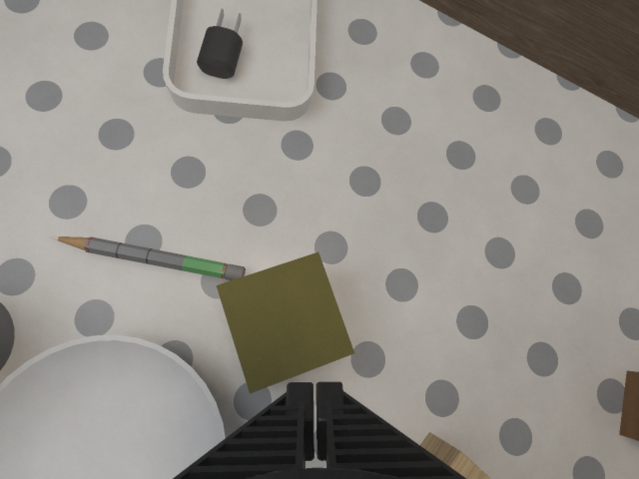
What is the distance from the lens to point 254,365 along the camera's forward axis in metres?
0.213

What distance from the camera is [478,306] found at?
0.965 ft

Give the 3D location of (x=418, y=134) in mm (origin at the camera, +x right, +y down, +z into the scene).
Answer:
(75, -79, 317)

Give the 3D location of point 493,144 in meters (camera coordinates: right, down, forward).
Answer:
(0.134, -0.073, 0.323)

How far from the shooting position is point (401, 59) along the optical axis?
0.329 m

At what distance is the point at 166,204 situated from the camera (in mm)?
282

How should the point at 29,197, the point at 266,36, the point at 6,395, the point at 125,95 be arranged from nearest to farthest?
1. the point at 6,395
2. the point at 29,197
3. the point at 125,95
4. the point at 266,36

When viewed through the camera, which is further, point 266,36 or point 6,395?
point 266,36

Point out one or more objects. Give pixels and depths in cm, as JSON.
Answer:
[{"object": "charger", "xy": [221, 50], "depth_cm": 28.6}, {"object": "block", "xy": [284, 321], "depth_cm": 21.9}, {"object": "bowl", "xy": [105, 412], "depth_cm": 24.7}, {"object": "tray", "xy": [259, 62], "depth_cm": 30.9}, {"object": "pencil", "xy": [154, 256], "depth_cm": 26.4}]

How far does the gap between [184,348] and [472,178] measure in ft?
0.773

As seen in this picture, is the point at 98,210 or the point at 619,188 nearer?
the point at 98,210

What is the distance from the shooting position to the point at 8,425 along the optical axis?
230mm

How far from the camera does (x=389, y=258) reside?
293 millimetres

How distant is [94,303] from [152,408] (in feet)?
0.243

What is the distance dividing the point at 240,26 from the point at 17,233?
209 millimetres

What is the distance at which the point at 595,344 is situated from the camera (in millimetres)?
299

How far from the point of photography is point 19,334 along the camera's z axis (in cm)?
25.4

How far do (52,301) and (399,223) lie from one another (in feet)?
0.760
